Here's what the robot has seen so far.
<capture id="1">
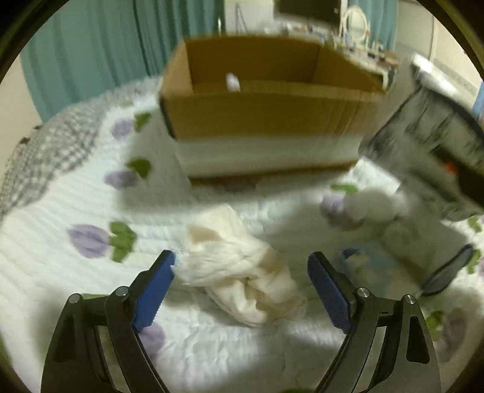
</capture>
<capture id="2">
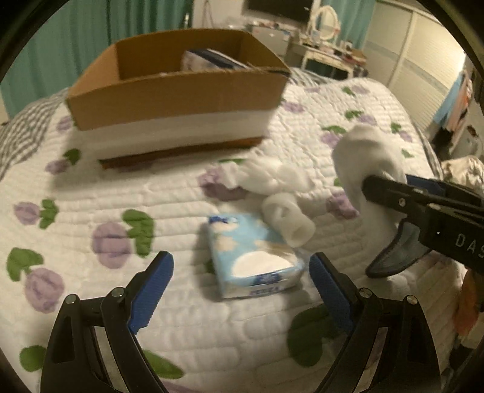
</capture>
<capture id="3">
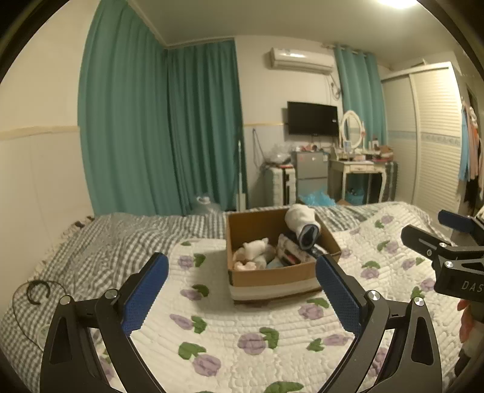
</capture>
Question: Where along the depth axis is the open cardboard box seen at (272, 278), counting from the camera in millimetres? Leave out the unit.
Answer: 301

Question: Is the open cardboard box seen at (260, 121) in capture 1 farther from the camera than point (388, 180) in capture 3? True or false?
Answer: False.

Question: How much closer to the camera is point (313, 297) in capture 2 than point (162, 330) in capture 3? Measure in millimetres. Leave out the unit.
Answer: 102

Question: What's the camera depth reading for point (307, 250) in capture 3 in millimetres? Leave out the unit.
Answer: 345

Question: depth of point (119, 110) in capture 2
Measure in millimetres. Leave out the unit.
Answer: 122

